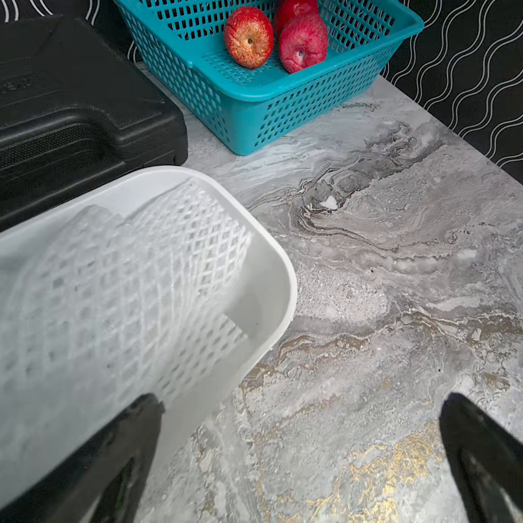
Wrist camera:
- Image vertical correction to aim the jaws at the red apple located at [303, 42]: Up
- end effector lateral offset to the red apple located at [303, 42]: Left: 1 millimetre
